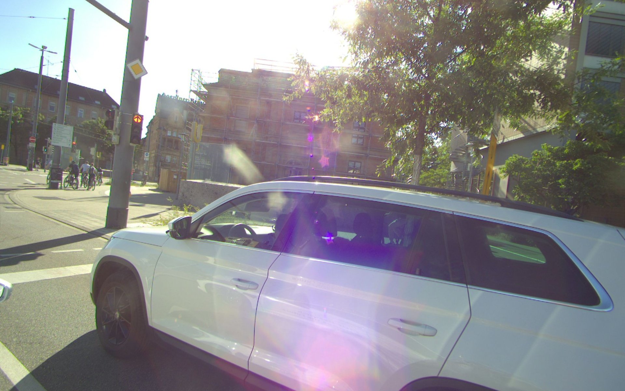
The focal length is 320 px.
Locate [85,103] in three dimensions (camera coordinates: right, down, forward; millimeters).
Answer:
(-53484, -22806, 75330)

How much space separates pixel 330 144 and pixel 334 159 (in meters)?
1.52

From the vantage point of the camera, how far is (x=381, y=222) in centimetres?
176

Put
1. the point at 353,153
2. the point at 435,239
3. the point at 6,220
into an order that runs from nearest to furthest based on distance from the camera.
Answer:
the point at 435,239 < the point at 6,220 < the point at 353,153

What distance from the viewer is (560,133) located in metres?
4.04

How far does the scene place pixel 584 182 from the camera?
17822 mm

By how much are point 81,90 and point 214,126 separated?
6590 centimetres

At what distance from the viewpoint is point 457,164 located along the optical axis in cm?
3700

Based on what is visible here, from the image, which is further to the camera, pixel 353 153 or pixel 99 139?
pixel 99 139

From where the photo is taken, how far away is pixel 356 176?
32.5m

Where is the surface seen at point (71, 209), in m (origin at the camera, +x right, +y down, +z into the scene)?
(-8.96, 0.19, 11.87)

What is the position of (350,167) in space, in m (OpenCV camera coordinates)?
(4.34, -4.26, 38.38)

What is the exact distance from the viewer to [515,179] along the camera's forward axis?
2115 centimetres

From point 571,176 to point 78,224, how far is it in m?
22.6

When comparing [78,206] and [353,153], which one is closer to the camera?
[78,206]

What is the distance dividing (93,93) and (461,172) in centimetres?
8597

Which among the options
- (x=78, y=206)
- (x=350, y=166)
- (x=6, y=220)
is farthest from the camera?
(x=350, y=166)

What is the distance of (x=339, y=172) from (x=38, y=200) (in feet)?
77.0

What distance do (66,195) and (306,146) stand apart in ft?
64.5

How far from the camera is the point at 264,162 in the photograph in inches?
1241

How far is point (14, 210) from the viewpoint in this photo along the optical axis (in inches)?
411

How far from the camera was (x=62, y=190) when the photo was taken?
64.0ft

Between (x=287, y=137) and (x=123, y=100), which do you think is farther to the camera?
(x=287, y=137)
